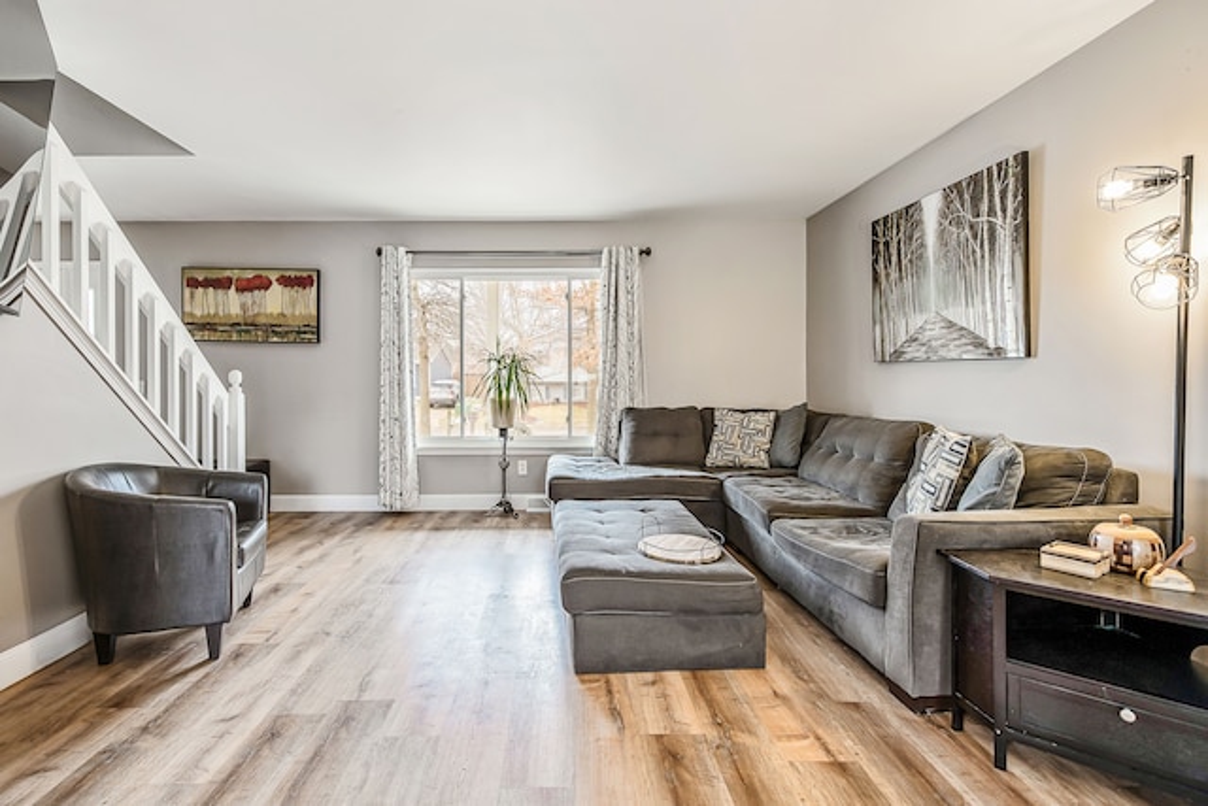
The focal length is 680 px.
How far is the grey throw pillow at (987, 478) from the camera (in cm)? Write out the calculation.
Endpoints: (1003, 435), (962, 511)
Actual size ≈ 32.4 cm
Size in the image = √((1003 - 962)² + (511 - 435)²) = 86 px
Distance = focal length · actual size / size in the image = 680 · 32.4 / 86 = 256.2 cm
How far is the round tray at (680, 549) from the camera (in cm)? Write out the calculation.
Endpoints: (637, 544), (722, 552)
Actual size ≈ 35.7 cm
Size in the image = √((722 - 637)² + (552 - 544)²) = 85 px
Distance = focal length · actual size / size in the image = 680 · 35.7 / 85 = 285.6 cm
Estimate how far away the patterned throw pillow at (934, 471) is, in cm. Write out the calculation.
Endpoints: (949, 429), (917, 515)
Actual size ≈ 40.1 cm
Size in the image = √((949 - 917)² + (515 - 429)²) = 92 px
Distance = focal length · actual size / size in the image = 680 · 40.1 / 92 = 296.4 cm
